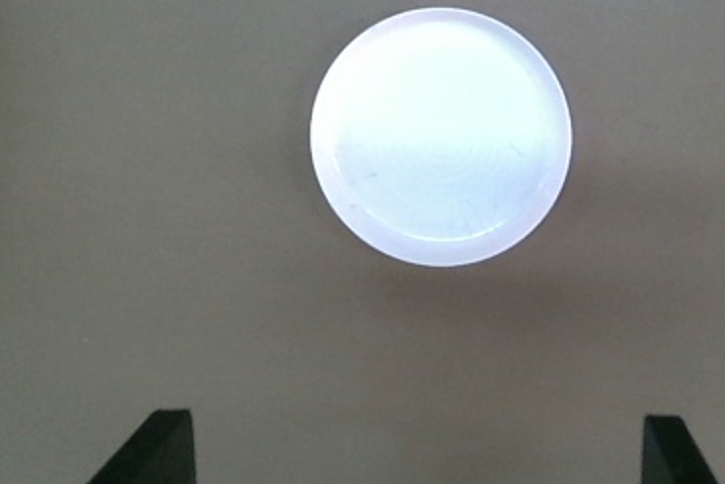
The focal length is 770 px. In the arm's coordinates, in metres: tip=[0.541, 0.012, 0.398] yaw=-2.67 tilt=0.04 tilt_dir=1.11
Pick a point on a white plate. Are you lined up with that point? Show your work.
White plate: at (441, 121)
Going straight down, the gripper lands at: (471, 162)
Offset right in the image ≈ -0.021 m
Offset up in the image ≈ 0.030 m
Image right, in the arm's axes = (cos(yaw), sin(yaw)) = (cos(-2.67), sin(-2.67)) = (-0.891, -0.454)
Image up, in the arm's axes = (-sin(yaw), cos(yaw)) = (0.454, -0.891)
Move = offset right · image right + offset up · image up = -0.021 · (-0.891, -0.454) + 0.030 · (0.454, -0.891) = (0.032, -0.017) m
Target = tip + move = (0.541, 0.012) + (0.032, -0.017) = (0.573, -0.005) m
Length of the move = √(0.032² + (-0.017)²) = 0.036 m
Lined up (within 0.02 m)? 0.036 ≥ 0.02, so no
